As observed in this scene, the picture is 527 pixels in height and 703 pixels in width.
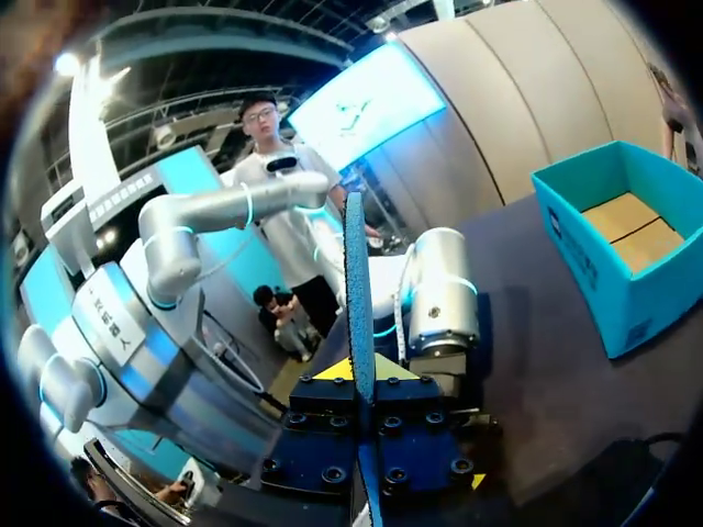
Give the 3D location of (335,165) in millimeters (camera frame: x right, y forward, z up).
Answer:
(-246, 1660, 815)

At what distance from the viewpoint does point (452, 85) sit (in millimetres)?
1177

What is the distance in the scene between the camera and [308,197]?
21.97 inches

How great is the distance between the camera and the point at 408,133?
156.3cm

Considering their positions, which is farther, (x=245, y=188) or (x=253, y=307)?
(x=253, y=307)

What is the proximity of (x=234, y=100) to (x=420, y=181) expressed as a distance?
217.05 inches

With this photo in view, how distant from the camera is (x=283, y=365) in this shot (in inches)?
86.69

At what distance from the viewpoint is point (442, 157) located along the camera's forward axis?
156.9 centimetres

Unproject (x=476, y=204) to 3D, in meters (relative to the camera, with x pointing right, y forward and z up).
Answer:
(0.885, 1.684, 0.531)

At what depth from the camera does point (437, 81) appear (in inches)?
46.31

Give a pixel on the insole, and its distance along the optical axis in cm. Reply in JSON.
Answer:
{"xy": [356, 275], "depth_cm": 8.6}

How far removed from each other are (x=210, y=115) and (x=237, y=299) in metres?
4.716

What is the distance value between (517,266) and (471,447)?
0.359 meters

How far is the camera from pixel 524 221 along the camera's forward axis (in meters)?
0.504

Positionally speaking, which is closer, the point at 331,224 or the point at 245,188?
the point at 245,188

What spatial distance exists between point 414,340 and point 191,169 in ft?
9.675

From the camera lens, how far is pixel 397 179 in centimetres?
194.9

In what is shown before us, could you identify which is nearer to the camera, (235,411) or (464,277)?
(464,277)
